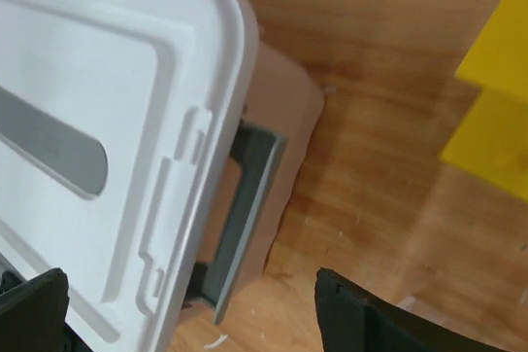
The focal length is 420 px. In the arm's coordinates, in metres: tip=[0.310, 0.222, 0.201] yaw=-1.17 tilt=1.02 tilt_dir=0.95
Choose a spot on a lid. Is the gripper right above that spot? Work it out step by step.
Lid: at (101, 94)
Where the gripper would land: (373, 239)
Gap right in the picture ≈ -0.094 m
Gap up in the picture ≈ 0.085 m
Picture right, in the arm's axes = (cos(yaw), sin(yaw)) = (cos(-1.17), sin(-1.17)) = (0.390, -0.921)
Picture up, in the arm's axes = (-sin(yaw), cos(yaw)) = (0.921, 0.390)
Move = gap right × picture right + gap up × picture up = -0.094 × (0.390, -0.921) + 0.085 × (0.921, 0.390) = (0.042, 0.120) m
Goal = tip + move = (0.310, 0.222) + (0.042, 0.120) = (0.352, 0.342) m
Distance to move = √(0.042² + 0.120²) = 0.127 m
Lined up (within 0.02 m)? 0.127 ≥ 0.02, so no
